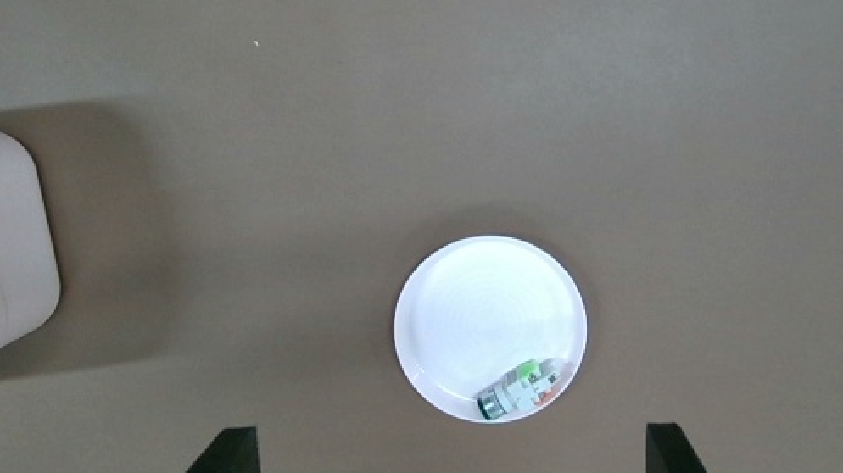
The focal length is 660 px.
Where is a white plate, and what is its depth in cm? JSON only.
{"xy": [458, 316], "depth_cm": 63.7}
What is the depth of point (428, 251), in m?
0.634
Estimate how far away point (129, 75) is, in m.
0.614
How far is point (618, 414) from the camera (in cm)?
65.3
